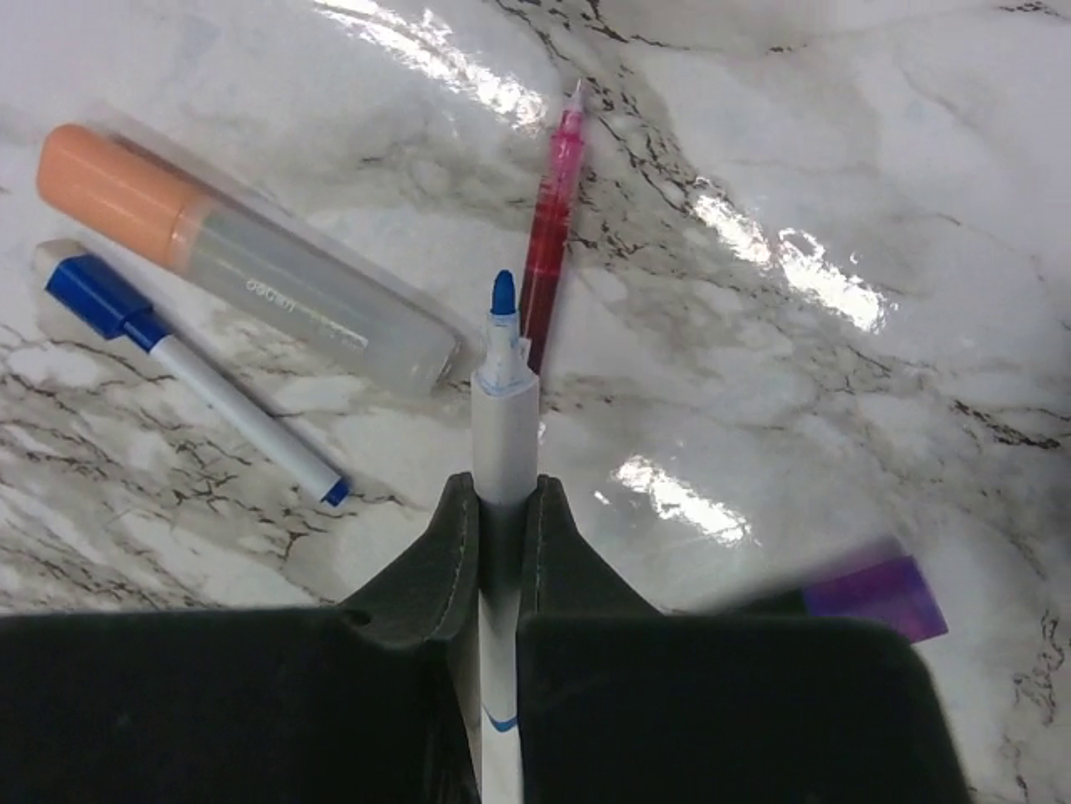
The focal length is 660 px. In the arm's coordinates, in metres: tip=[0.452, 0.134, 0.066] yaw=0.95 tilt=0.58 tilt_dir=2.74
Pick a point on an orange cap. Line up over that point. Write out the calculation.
Orange cap: pixel (112, 191)
Going straight down, the gripper lands at: (541, 424)
Gap right in the picture: about -0.110 m
Gap up in the picture: about 0.066 m
Picture right, in the arm's axes = (cos(yaw), sin(yaw)) = (cos(0.95), sin(0.95)) = (0.582, 0.813)
Picture up, in the arm's axes = (-sin(yaw), cos(yaw)) = (-0.813, 0.582)
Move = gap right * picture right + gap up * picture up = -0.110 * (0.582, 0.813) + 0.066 * (-0.813, 0.582) = (-0.118, -0.051) m
Target = tip + move = (0.452, 0.134) + (-0.118, -0.051) = (0.334, 0.083) m
Distance to move = sqrt((-0.118)^2 + (-0.051)^2) = 0.129 m
Lined up before moving (within 0.02 m)? 0.129 >= 0.02, so no
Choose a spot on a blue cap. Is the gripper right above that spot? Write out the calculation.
Blue cap: pixel (87, 285)
Going straight down, the gripper lands at: (541, 424)
Gap right in the picture: about -0.129 m
Gap up in the picture: about 0.042 m
Picture right, in the arm's axes = (cos(yaw), sin(yaw)) = (cos(0.95), sin(0.95)) = (0.582, 0.813)
Picture up, in the arm's axes = (-sin(yaw), cos(yaw)) = (-0.813, 0.582)
Move = gap right * picture right + gap up * picture up = -0.129 * (0.582, 0.813) + 0.042 * (-0.813, 0.582) = (-0.109, -0.080) m
Target = tip + move = (0.452, 0.134) + (-0.109, -0.080) = (0.343, 0.054) m
Distance to move = sqrt((-0.109)^2 + (-0.080)^2) = 0.135 m
Lined up (within 0.02 m)? 0.135 >= 0.02, so no
